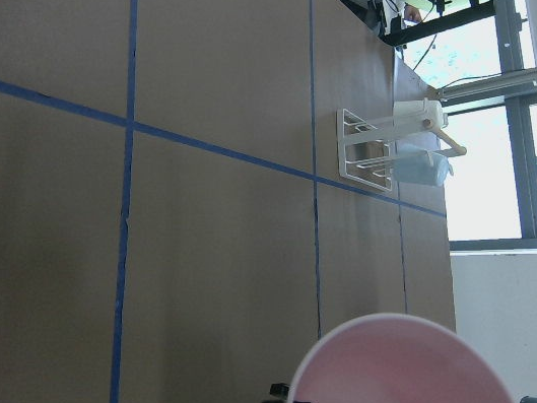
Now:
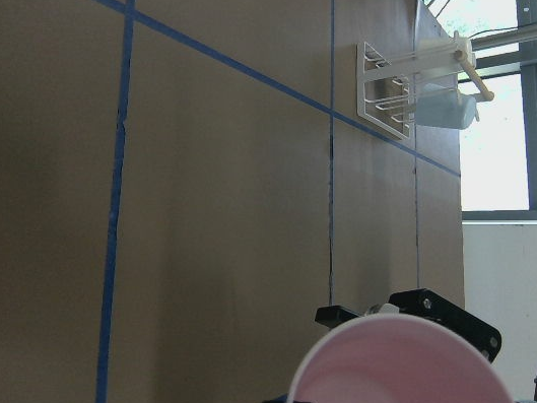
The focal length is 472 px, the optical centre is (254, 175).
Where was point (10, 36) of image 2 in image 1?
[32, 164]
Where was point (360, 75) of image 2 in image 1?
[341, 139]
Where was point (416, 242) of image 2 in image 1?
[404, 287]
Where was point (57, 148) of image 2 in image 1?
[71, 252]
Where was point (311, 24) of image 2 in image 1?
[292, 102]
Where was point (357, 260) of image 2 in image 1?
[345, 312]
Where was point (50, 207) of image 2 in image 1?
[66, 304]
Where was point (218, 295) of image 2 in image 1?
[214, 363]
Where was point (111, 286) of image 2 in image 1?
[118, 366]
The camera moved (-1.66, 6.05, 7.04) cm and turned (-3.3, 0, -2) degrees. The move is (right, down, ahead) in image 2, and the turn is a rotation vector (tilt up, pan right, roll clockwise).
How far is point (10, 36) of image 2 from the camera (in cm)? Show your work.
Match in image 1: (32, 164)
Lens distortion: small
Corrected for the turn = (32, 164) rotated by (3.3, 0, 2) degrees = (32, 129)
Shift in y = 129 - 36 = 93 px
Pixels from centre = 129 - 175 = -46 px
Depth = (focal length * move down - pixels from centre * move ahead) / shift = (472 * 6.05 - (-46) * 7.04) / 93 = (2855.6 - (-323.84)) / 93 = 3179.44 / 93 = 34.2 cm
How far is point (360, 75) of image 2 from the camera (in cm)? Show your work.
Match in image 1: (341, 139)
Lens distortion: small
Corrected for the turn = (341, 139) rotated by (3.3, 0, 2) degrees = (343, 115)
Shift in y = 115 - 75 = 40 px
Pixels from centre = 115 - 175 = -60 px
Depth = (focal length * move down - pixels from centre * move ahead) / shift = (472 * 6.05 - (-60) * 7.04) / 40 = (2855.6 - (-422.4)) / 40 = 3278 / 40 = 82.0 cm
